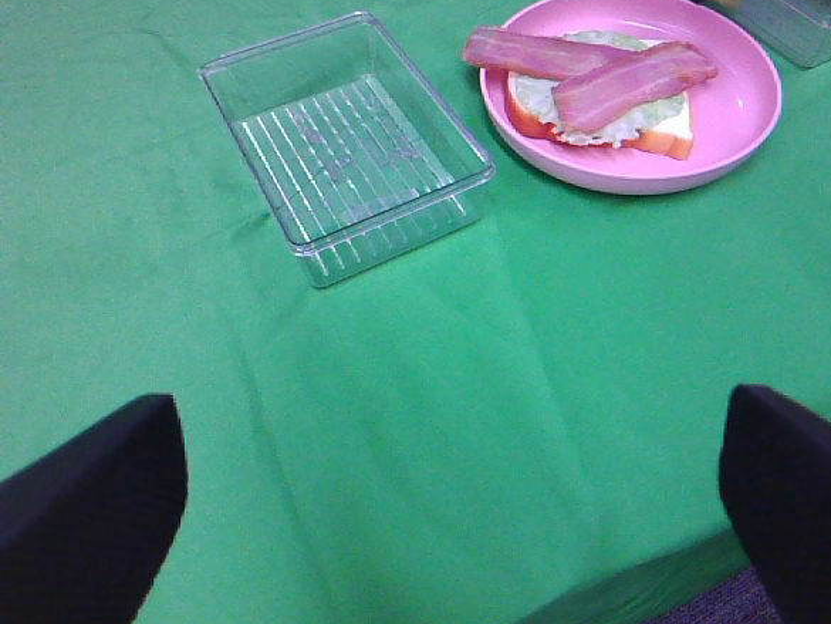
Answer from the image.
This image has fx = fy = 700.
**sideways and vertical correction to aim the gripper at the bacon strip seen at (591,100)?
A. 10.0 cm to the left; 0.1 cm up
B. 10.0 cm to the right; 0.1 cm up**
B

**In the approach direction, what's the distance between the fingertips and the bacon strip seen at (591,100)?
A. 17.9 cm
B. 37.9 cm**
B

